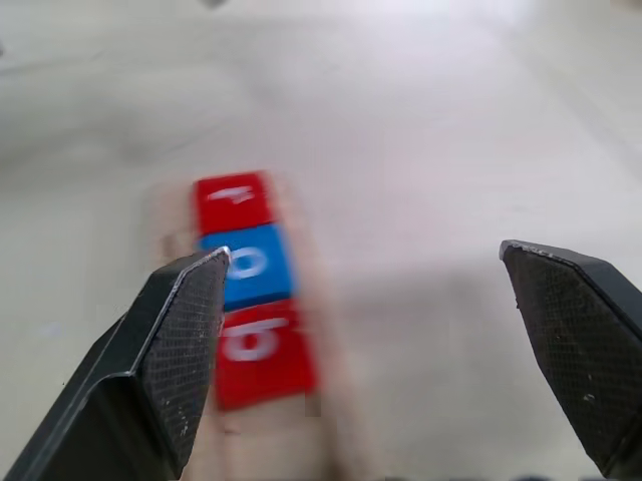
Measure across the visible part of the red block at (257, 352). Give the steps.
Real span ≈ 2.9 cm
Edges: (247, 309), (268, 398)
Span in pixels = √((268 - 247)² + (398 - 309)²) = 91 px
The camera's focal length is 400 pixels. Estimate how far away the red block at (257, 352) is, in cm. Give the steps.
Depth = focal length · real span / span in pixels = 400 · 2.9 / 91 = 12.7 cm
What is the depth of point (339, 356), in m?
0.13
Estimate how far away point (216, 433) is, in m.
0.12
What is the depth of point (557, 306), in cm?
7.9
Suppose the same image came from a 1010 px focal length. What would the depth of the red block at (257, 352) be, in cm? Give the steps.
Depth = focal length · real span / span in pixels = 1010 · 2.9 / 91 = 32.2 cm
